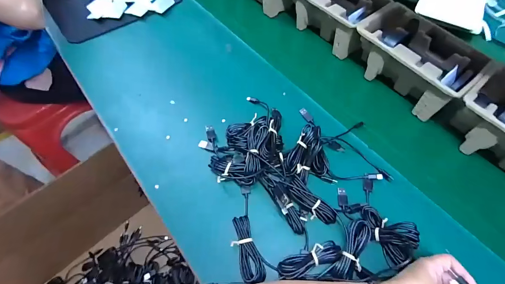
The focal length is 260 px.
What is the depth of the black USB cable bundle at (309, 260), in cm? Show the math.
Edge pixels: (279, 278), (341, 249)
Physical size ~ 9.4 cm
Apparent size = sqrt((341 - 279)**2 + (278 - 249)**2) = 68 px
Distance from the camera = focal length * physical size / apparent size = 260 * 9.4 / 68 = 35.9 cm
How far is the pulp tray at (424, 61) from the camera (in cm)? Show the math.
Edge pixels: (363, 21), (462, 96)
Physical size ~ 25.7 cm
Apparent size = sqrt((462 - 363)**2 + (96 - 21)**2) = 124 px
Distance from the camera = focal length * physical size / apparent size = 260 * 25.7 / 124 = 53.9 cm
